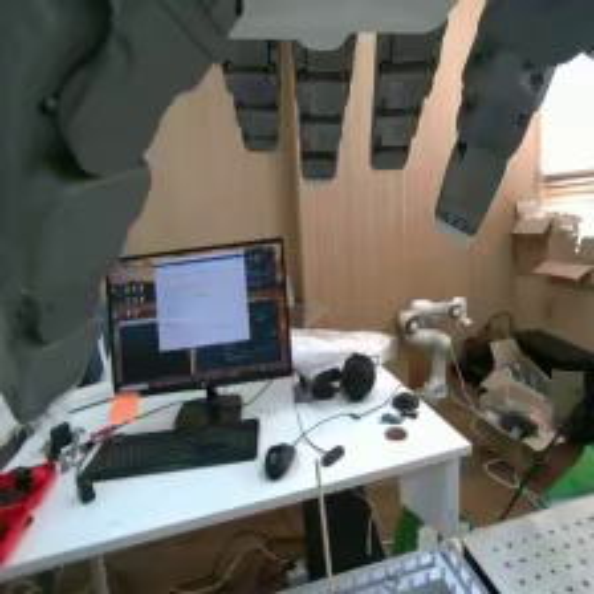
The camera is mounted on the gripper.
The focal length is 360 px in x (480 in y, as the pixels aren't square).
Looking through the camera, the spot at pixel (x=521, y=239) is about 2.87 metres away.
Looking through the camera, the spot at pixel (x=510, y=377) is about 2.23 metres away.
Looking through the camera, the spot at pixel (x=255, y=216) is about 2.70 metres away.
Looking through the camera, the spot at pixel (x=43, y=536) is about 0.70 metres away.
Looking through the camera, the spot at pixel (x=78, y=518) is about 0.74 metres away.
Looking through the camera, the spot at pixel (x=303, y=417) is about 1.01 metres away.
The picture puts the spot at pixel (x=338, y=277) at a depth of 2.82 metres.
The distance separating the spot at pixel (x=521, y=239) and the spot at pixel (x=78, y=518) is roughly 3.14 metres.
